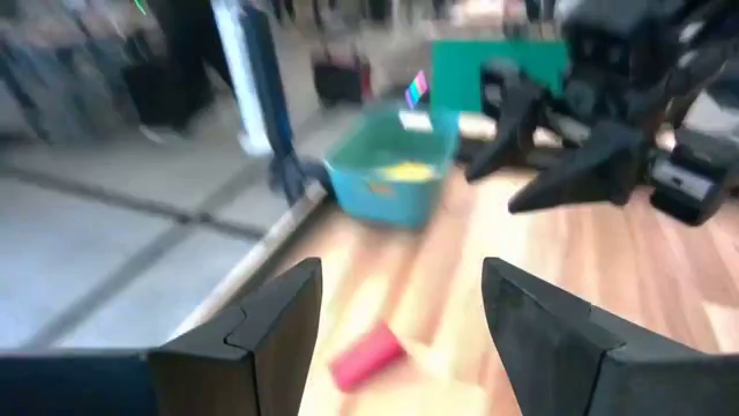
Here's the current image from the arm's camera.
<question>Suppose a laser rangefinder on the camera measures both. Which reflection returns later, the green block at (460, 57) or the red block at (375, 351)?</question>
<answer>The green block.</answer>
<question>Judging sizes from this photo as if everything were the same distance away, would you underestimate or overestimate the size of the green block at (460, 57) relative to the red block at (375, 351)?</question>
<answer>Underestimate.</answer>
